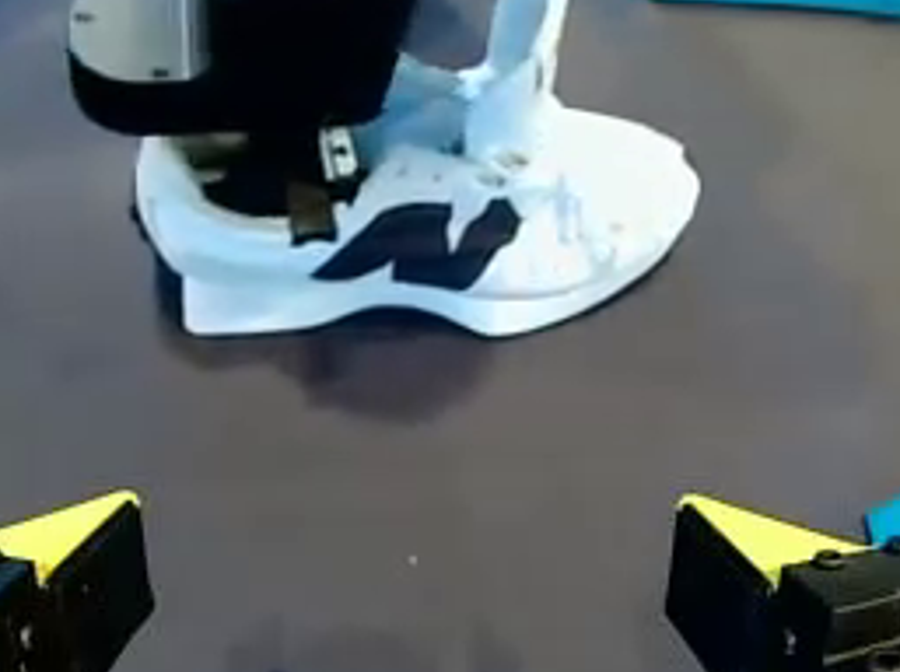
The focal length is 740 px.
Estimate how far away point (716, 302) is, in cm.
39.7
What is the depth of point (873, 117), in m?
0.493
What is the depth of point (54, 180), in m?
0.419
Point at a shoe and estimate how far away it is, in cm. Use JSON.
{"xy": [506, 211], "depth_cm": 34.0}
